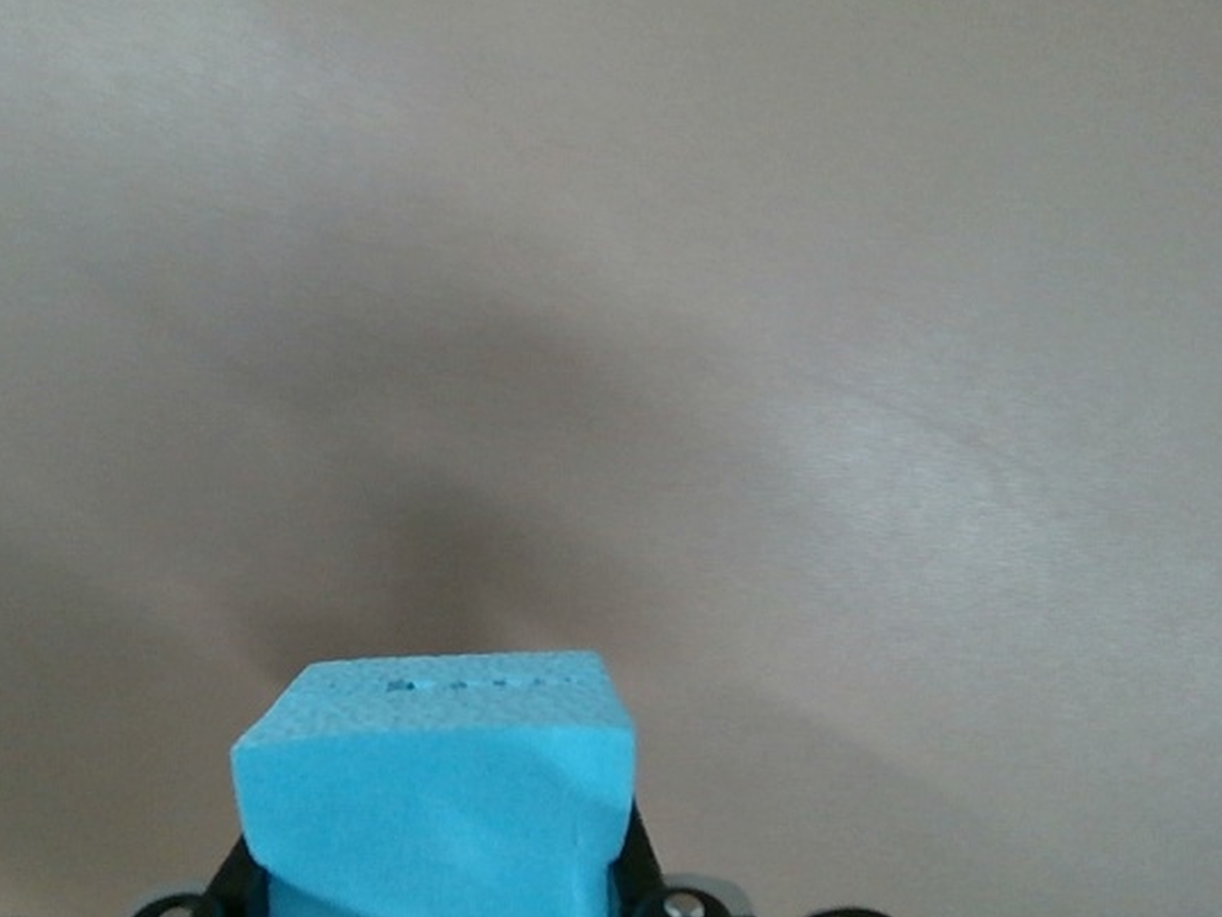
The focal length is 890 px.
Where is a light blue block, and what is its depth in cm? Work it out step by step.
Position in the image: (436, 806)
Endpoints: (251, 849), (618, 849)
Size in the image = 618 − 251 = 367 px
True size ≈ 5.3 cm
Depth = focal length × true size / size in the image = 890 × 5.3 / 367 = 12.9 cm
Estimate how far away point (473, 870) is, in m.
0.126
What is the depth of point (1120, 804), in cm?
24.1
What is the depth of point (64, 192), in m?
0.279
